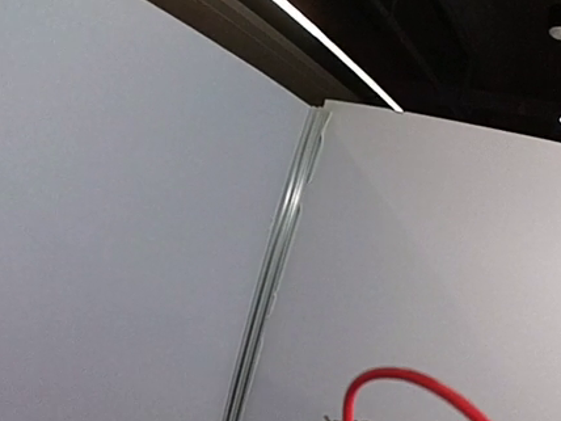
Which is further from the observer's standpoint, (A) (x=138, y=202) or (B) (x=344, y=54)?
(B) (x=344, y=54)

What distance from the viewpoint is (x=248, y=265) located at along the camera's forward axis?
94.7 centimetres

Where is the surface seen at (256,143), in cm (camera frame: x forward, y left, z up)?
(88.9, 5.0, 13.5)

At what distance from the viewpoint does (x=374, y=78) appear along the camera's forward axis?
147.92 inches

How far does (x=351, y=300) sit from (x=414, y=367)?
0.186 meters

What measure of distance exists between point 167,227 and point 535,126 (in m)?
3.470

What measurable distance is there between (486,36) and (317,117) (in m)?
2.603

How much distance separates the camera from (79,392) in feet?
2.206

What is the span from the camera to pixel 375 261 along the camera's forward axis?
0.855 metres

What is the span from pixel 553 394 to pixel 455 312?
0.236 meters

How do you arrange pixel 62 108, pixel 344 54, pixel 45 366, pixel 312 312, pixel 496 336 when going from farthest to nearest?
pixel 344 54, pixel 312 312, pixel 496 336, pixel 45 366, pixel 62 108

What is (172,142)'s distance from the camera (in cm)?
73.3

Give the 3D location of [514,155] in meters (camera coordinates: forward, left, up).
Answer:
(0.723, -0.425, 0.103)

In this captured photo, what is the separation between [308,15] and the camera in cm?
297.6

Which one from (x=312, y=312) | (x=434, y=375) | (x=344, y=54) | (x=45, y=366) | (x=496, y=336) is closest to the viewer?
(x=45, y=366)

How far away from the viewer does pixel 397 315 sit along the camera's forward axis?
2.638 ft

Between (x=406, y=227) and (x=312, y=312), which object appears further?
(x=312, y=312)

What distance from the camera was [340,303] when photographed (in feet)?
2.900

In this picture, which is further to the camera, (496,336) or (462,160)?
(462,160)

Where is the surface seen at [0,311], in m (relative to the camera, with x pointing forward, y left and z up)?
(0.551, 0.413, -0.143)

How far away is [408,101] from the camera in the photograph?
12.717 ft

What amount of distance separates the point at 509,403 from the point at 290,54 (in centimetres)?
339.9

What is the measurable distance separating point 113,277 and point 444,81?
3566mm
